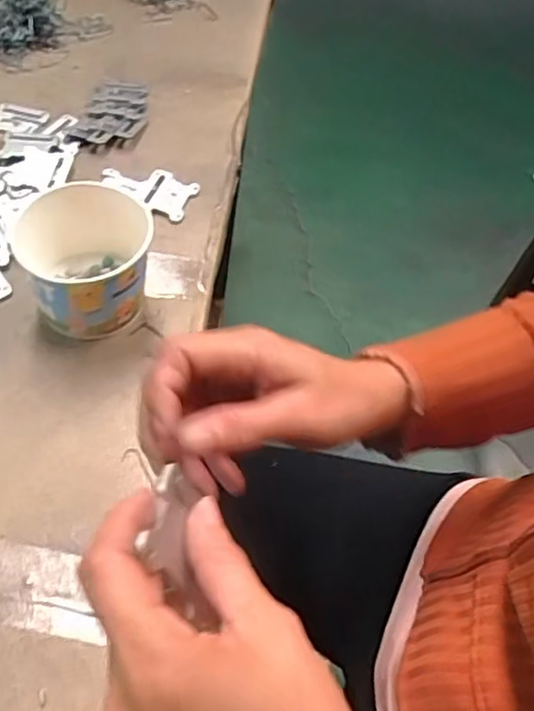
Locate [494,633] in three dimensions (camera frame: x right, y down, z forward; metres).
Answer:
(0.116, 0.144, 0.341)

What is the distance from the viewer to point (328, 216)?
6.780ft

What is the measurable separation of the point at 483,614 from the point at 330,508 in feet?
0.458

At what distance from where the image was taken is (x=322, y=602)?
0.424 metres

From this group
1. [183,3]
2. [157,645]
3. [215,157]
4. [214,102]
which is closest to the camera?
[157,645]

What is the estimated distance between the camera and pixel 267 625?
205mm

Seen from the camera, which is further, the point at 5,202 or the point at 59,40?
the point at 59,40

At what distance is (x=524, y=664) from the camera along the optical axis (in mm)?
326

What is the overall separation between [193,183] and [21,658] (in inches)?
15.91

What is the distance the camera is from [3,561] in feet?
1.195

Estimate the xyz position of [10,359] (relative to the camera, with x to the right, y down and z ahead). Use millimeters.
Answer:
(-184, 3, 446)

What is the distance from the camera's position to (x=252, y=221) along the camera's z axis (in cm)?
175.9

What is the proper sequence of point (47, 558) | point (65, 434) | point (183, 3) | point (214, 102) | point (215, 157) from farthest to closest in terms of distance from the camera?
point (183, 3)
point (214, 102)
point (215, 157)
point (65, 434)
point (47, 558)

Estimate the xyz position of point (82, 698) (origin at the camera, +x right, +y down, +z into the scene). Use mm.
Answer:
(-98, 182, 330)

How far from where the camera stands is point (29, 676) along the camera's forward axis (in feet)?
1.095

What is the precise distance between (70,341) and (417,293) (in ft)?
4.711

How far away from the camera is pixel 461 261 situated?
5.952 feet

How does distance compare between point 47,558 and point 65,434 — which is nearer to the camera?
point 47,558

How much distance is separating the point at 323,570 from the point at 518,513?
131 millimetres

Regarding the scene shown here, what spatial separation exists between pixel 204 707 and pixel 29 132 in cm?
55.6

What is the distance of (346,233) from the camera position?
6.569 ft

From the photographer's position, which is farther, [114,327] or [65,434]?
[114,327]

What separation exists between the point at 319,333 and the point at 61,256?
1.234 m
